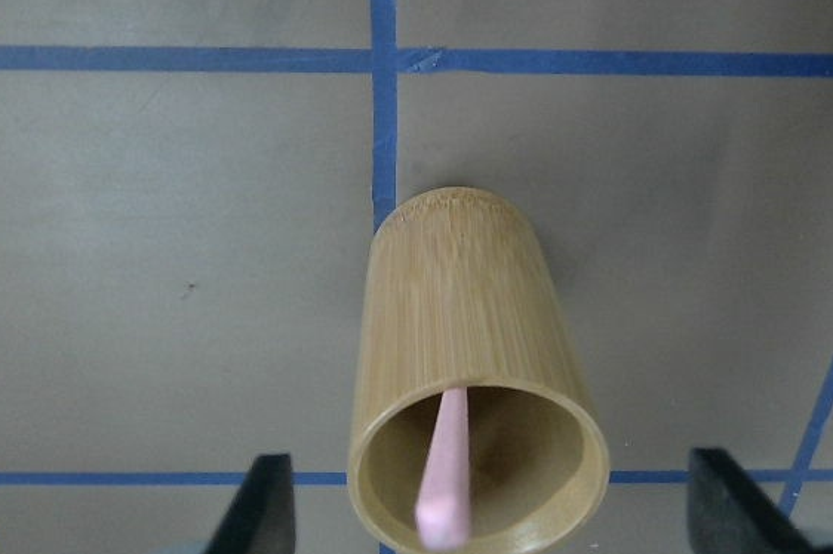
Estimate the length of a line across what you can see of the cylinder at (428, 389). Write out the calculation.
True size: about 7.5 cm
Endpoints: (353, 415), (569, 343)
Apparent size = sqrt((569 - 353)^2 + (415 - 343)^2) = 228 px
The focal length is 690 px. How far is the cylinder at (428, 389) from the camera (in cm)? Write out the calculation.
Distance from the camera = focal length * true size / apparent size = 690 * 7.5 / 228 = 22.7 cm
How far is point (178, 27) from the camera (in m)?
0.27
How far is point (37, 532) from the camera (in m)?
0.41
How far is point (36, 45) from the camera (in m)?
0.27
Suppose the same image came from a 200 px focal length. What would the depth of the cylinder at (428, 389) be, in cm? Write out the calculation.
Distance from the camera = focal length * true size / apparent size = 200 * 7.5 / 228 = 6.6 cm
